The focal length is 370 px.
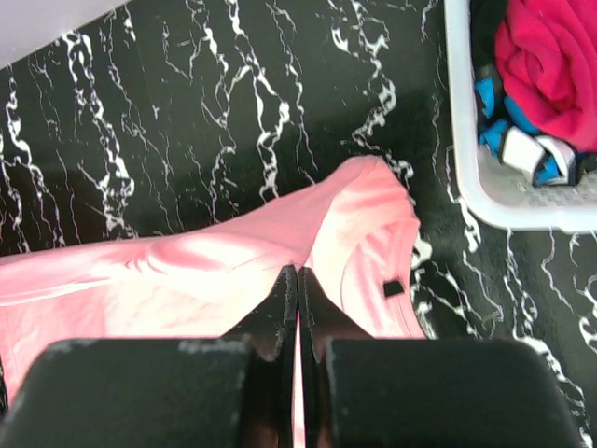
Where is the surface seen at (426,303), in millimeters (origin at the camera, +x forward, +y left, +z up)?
(363, -124, -75)

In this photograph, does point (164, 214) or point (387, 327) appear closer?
point (387, 327)

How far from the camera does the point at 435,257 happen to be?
356 mm

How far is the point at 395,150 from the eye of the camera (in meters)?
0.356

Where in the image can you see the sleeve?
(280, 271)

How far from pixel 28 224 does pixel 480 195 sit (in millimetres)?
560

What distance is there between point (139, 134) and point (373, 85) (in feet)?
0.912

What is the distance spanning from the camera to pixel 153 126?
0.429m

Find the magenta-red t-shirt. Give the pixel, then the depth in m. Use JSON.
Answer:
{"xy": [550, 61], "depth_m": 0.229}

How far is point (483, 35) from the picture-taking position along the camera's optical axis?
0.785 feet

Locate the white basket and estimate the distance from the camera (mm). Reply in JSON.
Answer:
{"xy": [522, 202], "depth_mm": 250}

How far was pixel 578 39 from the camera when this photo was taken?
22.7 cm

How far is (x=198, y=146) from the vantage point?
41.5cm

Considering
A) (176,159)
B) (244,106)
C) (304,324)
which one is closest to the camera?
(304,324)

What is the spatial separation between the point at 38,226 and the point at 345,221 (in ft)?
1.394

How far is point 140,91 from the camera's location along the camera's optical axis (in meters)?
0.429

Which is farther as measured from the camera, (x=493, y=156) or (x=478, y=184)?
(x=493, y=156)

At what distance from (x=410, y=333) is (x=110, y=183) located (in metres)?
0.393

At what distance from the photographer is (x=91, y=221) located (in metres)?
0.469

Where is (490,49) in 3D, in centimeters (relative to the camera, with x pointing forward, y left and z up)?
(24.3, -12.7, 12.0)
